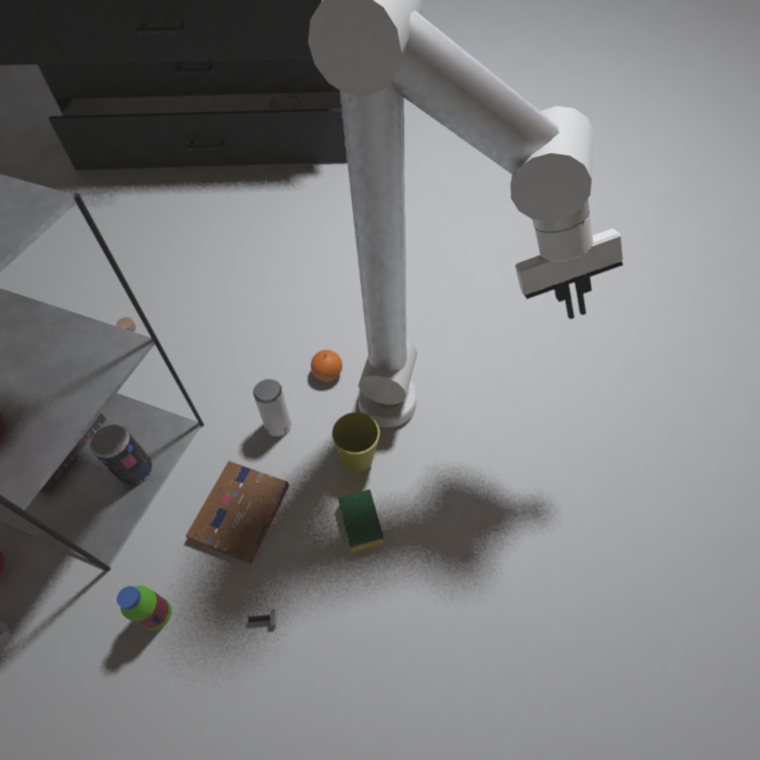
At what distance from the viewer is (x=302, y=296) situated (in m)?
1.281

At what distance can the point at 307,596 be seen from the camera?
0.894 m

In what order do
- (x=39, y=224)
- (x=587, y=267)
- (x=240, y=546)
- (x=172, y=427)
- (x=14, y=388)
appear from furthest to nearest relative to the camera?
(x=172, y=427) > (x=240, y=546) > (x=14, y=388) > (x=587, y=267) > (x=39, y=224)

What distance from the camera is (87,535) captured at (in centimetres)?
94.3

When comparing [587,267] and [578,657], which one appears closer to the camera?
[587,267]

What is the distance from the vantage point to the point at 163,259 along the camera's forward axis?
1350 millimetres

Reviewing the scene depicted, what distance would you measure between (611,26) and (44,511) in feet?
8.243

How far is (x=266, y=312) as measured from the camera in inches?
49.22

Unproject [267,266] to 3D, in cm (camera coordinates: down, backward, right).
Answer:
(-28.6, -133.7, -28.2)

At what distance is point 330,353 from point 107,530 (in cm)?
52.8

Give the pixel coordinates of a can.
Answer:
[121,454]

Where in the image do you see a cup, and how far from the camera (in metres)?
(356, 439), 1.038 metres

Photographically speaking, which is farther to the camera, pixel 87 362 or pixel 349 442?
pixel 349 442

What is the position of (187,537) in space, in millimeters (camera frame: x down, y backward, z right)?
(277, -935, -339)

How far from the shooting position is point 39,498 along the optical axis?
981 millimetres

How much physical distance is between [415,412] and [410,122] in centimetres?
108.3

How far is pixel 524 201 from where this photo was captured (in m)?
0.643

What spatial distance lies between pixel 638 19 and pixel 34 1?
2.142 metres

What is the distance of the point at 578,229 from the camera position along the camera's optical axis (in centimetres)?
66.6
